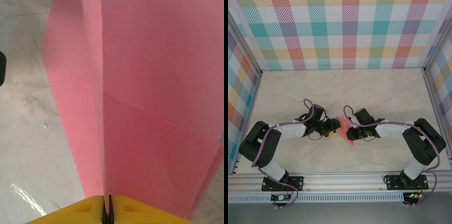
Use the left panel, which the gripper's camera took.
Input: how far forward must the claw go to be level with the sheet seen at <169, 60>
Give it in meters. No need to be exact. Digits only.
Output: 0.03
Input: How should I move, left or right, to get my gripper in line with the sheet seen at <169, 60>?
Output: right
